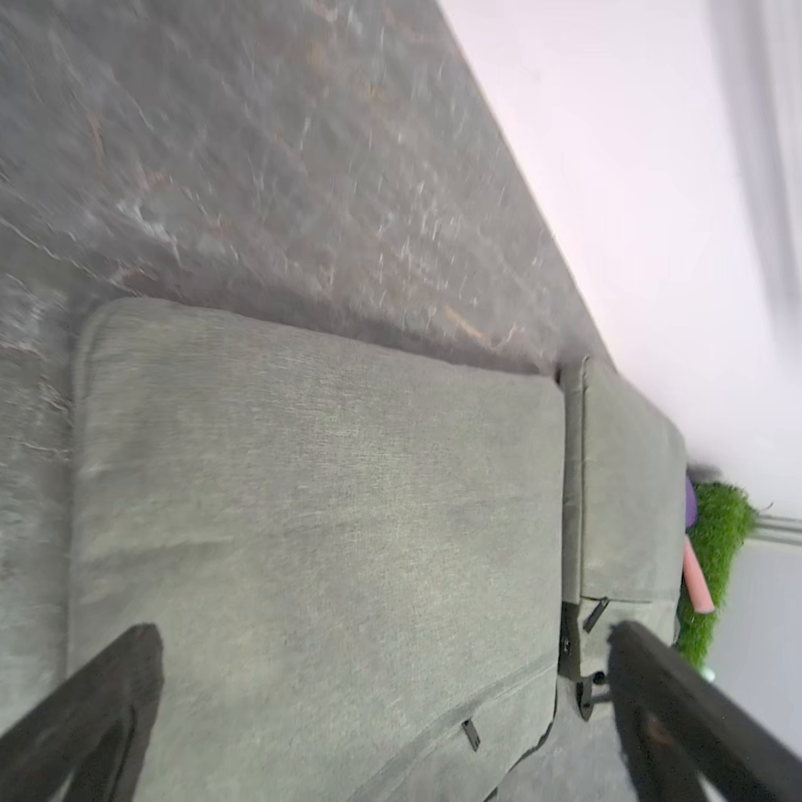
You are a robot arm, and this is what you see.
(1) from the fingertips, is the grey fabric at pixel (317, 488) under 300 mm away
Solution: yep
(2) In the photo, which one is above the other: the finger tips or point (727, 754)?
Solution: the finger tips
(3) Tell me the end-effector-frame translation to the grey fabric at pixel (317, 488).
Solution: left by 29 mm, down by 55 mm, forward by 122 mm
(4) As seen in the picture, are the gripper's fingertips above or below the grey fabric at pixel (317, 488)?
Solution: below
